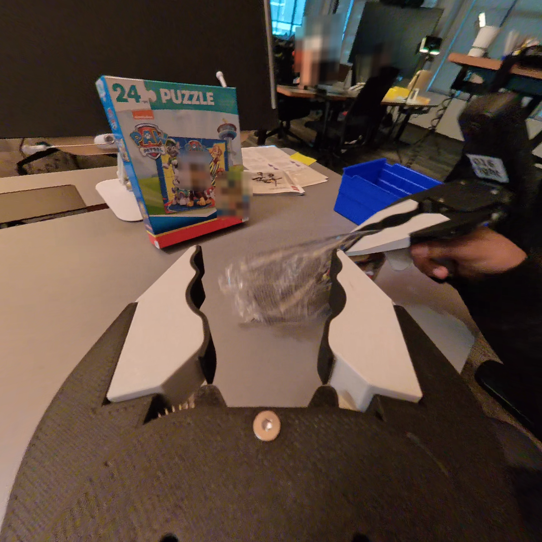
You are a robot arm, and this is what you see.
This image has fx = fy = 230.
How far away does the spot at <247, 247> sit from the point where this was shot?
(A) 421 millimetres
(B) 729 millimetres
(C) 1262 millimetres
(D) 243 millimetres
(A) 421 millimetres
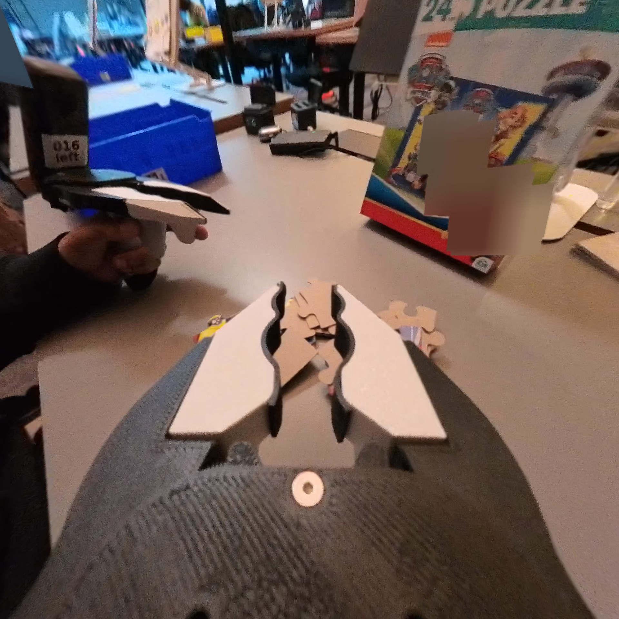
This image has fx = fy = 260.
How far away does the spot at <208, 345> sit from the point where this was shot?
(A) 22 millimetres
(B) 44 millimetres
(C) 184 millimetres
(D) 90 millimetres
(D) 90 millimetres
